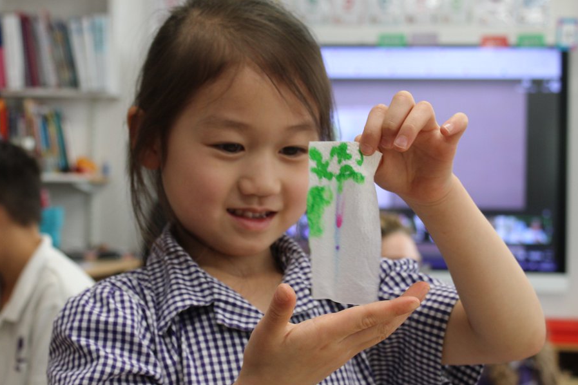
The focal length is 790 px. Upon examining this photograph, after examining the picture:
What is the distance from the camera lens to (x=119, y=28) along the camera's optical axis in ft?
12.6

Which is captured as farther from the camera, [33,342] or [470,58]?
[470,58]

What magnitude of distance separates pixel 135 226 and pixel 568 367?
305 cm

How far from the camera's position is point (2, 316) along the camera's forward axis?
1425 mm

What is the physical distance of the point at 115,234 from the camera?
154 inches

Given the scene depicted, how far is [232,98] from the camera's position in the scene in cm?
84

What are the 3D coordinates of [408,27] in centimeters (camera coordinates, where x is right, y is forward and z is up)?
(57, 379, 79)

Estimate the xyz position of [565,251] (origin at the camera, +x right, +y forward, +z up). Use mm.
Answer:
(1276, 3722, -272)

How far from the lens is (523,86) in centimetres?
372

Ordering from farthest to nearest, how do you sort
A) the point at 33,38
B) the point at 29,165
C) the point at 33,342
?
the point at 33,38
the point at 29,165
the point at 33,342

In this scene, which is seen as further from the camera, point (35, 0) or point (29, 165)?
point (35, 0)

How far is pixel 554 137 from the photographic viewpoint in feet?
12.2

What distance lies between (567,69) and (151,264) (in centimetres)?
319

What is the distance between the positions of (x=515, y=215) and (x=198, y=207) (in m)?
3.13

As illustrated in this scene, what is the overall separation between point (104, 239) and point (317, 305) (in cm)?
316

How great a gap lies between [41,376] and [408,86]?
274 centimetres

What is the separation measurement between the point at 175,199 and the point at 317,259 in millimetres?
178

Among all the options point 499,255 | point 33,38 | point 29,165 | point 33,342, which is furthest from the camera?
point 33,38

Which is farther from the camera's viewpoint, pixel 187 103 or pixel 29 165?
pixel 29 165

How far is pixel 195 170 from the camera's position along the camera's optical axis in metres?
0.84

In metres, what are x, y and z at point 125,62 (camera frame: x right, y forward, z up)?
(-0.80, 3.87, 0.64)

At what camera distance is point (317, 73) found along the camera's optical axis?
35.9 inches

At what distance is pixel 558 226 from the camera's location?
12.2 ft
